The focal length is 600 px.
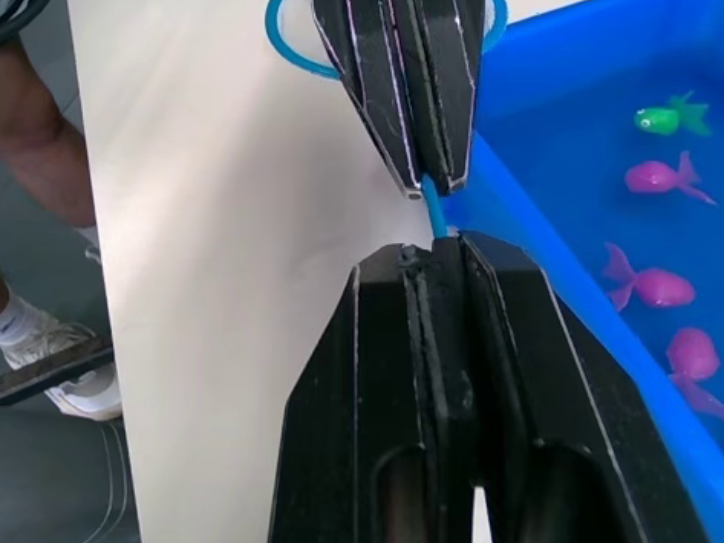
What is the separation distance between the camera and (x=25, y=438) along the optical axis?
37.1cm

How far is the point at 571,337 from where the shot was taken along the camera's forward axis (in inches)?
2.62

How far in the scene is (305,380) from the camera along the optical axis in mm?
67

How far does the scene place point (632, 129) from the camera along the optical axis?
0.964 feet

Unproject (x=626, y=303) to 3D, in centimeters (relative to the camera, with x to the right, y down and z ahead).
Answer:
(10.5, 1.3, 23.5)

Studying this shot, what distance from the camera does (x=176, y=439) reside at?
26.6 centimetres

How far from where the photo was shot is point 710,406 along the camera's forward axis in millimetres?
210

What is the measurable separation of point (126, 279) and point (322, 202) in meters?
0.110

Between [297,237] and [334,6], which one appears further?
[297,237]

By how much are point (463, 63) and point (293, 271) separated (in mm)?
212

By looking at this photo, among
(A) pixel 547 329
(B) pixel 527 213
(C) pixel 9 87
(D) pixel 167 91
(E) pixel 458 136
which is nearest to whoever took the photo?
(A) pixel 547 329

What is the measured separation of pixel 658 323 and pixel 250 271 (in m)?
0.193

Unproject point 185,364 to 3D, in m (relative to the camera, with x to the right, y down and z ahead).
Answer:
(-0.081, 0.043, 0.286)

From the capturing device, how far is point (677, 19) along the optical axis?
281 mm

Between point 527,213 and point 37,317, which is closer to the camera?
point 527,213

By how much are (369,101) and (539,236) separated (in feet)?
0.336

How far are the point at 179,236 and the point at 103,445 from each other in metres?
0.172

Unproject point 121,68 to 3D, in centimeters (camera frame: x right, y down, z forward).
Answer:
(-17.4, -14.7, 43.2)

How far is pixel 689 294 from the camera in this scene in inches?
9.15

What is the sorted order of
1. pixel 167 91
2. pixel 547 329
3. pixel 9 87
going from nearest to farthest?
pixel 547 329, pixel 167 91, pixel 9 87

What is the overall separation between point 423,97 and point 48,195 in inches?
36.98

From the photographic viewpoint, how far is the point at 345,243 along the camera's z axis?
31.0 centimetres

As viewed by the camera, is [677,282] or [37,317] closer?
[677,282]
